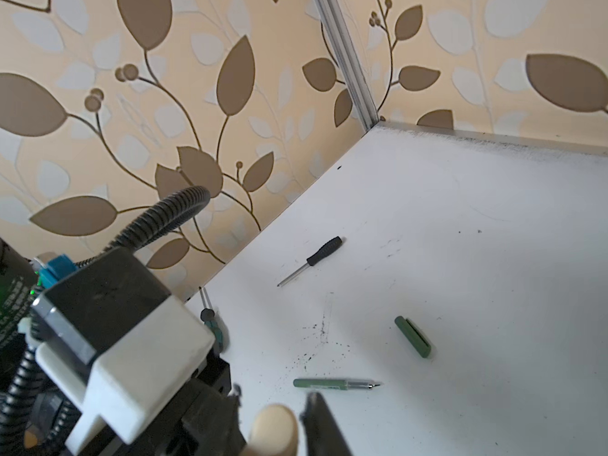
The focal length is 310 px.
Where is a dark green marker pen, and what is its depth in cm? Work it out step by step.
Position in the image: (335, 383)
Edge pixels: (293, 383), (380, 384)
Span in pixels = √((380 − 293)² + (384 − 383)²) = 87 px
Actual span ≈ 11.9 cm
Depth = focal length × actual span / span in pixels = 310 × 11.9 / 87 = 42.4 cm
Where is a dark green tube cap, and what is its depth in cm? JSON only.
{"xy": [412, 336], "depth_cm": 38.8}
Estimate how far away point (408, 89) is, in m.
0.68
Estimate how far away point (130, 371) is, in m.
0.09
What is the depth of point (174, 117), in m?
0.65
